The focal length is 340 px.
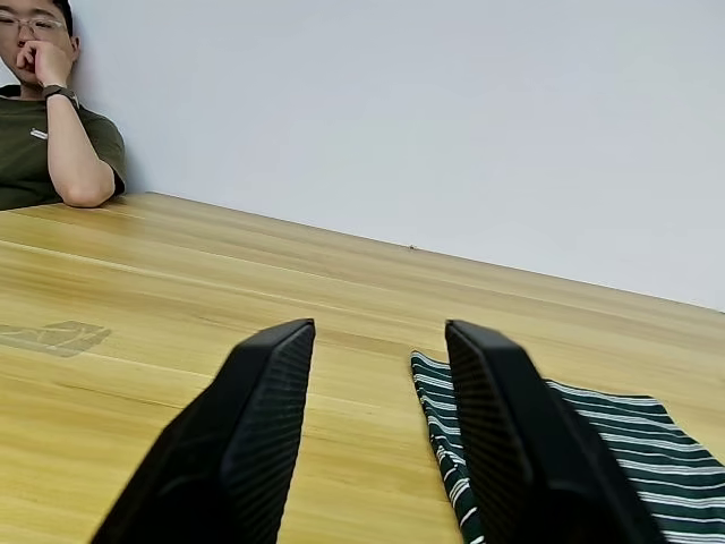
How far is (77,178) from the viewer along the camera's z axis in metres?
0.64

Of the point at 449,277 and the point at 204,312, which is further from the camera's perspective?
the point at 449,277

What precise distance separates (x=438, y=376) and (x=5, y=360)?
1.201ft

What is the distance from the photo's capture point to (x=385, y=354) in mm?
386

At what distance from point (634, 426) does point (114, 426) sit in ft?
1.48

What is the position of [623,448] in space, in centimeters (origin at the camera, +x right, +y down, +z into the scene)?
(22.6, 13.5, 30.3)

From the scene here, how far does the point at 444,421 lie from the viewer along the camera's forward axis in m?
0.30

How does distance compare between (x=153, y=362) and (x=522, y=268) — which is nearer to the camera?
(x=153, y=362)

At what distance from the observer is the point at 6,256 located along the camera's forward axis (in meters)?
0.39

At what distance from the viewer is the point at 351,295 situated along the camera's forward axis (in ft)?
1.68

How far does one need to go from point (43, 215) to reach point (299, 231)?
435 millimetres

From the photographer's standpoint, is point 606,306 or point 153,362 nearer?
point 153,362

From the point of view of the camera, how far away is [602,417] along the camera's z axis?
34.6cm

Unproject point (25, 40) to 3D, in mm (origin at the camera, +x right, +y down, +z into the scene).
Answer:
(-685, -511, 657)

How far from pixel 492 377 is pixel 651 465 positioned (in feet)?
1.09

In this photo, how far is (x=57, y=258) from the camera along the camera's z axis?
1.368ft

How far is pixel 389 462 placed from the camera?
0.827 feet

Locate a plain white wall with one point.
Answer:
(452,115)
